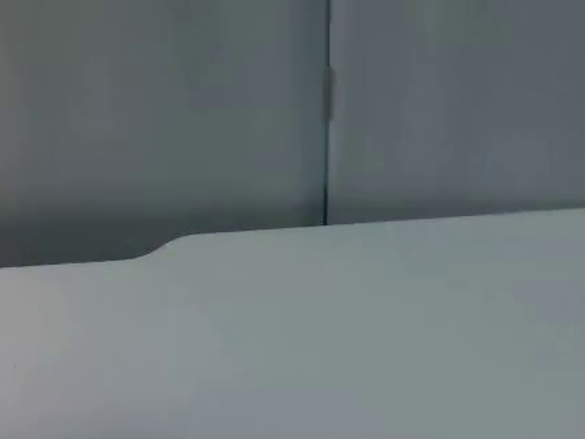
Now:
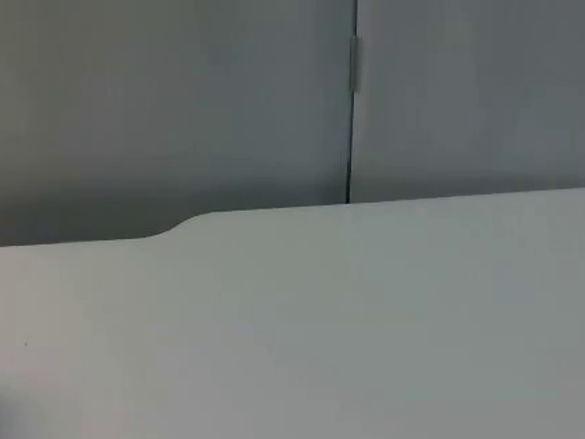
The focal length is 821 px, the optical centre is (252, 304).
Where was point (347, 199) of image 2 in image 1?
[325, 219]
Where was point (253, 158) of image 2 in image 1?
[233, 182]
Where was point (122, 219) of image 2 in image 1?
[106, 240]
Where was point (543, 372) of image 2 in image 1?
[510, 391]
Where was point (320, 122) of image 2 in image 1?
[298, 148]
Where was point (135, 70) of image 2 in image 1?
[119, 99]
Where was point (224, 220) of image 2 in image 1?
[206, 242]
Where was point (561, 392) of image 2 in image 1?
[526, 411]
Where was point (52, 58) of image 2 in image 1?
[37, 87]
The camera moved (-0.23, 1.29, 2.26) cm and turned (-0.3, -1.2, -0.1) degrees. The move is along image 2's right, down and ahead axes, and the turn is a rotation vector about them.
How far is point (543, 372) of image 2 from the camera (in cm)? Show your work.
Match in image 1: (510, 391)
Lens distortion: small
With the camera's turn undone = (510, 391) rotated by (0.3, 1.2, 0.1) degrees = (529, 388)
Disparity in y = 388 - 372 = 16 px
Pixels from centre = 388 - 304 = 84 px
Depth = (focal length * move down - pixels from centre * move ahead) / disparity = (821 * 1.29 - 84 * 2.26) / 16 = (1059.09 - 189.84) / 16 = 869.25 / 16 = 54.3 cm
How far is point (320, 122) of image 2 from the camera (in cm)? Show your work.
Match in image 1: (298, 148)
Lens distortion: small
With the camera's turn undone = (298, 148) rotated by (0.3, 1.2, 0.1) degrees = (316, 143)
Disparity in y = 143 - 122 = 21 px
Pixels from centre = 143 - 304 = -161 px
Depth = (focal length * move down - pixels from centre * move ahead) / disparity = (821 * 1.29 - (-161) * 2.26) / 21 = (1059.09 - (-363.86)) / 21 = 1422.95 / 21 = 67.8 cm
